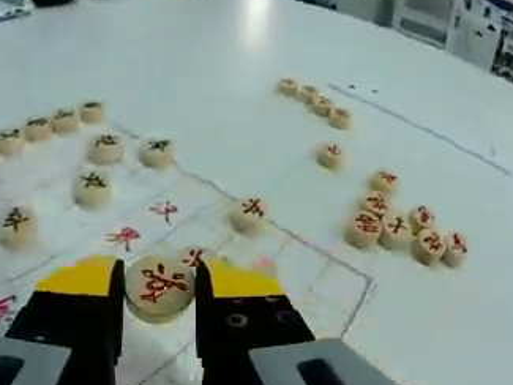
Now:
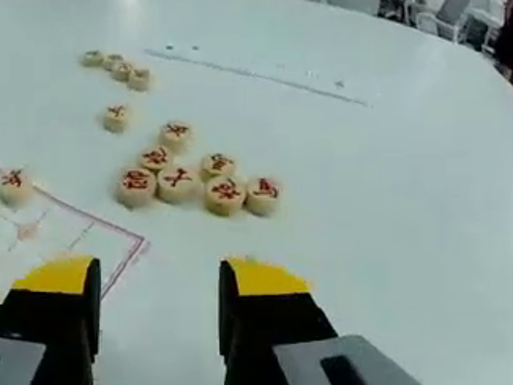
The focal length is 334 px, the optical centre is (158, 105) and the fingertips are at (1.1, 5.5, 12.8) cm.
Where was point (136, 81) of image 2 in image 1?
[337, 119]
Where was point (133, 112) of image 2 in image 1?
[344, 153]
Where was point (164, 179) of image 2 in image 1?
[388, 225]
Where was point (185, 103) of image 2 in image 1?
[387, 150]
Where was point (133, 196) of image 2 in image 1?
[365, 239]
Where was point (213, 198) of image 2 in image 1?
[425, 248]
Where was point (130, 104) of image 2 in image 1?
[340, 143]
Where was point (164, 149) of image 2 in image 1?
[382, 195]
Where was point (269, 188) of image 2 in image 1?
[459, 243]
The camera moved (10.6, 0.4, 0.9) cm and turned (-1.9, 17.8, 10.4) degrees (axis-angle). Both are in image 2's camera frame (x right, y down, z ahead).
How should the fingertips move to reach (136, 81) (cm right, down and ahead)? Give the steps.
In image 1: (337, 119)
Lens distortion: too large to triangulate
Estimated depth: about 34.7 cm
Right of the camera = (x - centre x) * depth / focal length = (136 - 158) * 34.7 / 334 = -2.3 cm
Down from the camera = (y - centre y) * depth / focal length = (81 - 105) * 34.7 / 334 = -2.5 cm
Offset = (right, down, depth) - fingertips = (-2.3, -2.5, 34.7) - (1.1, 5.5, 12.8) = (-3.4, -8.0, 21.9) cm
Would the fingertips close on that exact spot? no
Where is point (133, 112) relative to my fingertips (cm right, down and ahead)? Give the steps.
In image 1: (344, 153)
Lens distortion: too large to triangulate
Estimated depth: about 30.8 cm
Right of the camera = (x - centre x) * depth / focal length = (133 - 158) * 30.8 / 334 = -2.3 cm
Down from the camera = (y - centre y) * depth / focal length = (112 - 105) * 30.8 / 334 = 0.6 cm
Offset = (right, down, depth) - fingertips = (-2.3, 0.6, 30.8) - (1.1, 5.5, 12.8) = (-3.4, -4.9, 18.0) cm
Would the fingertips close on that exact spot? no
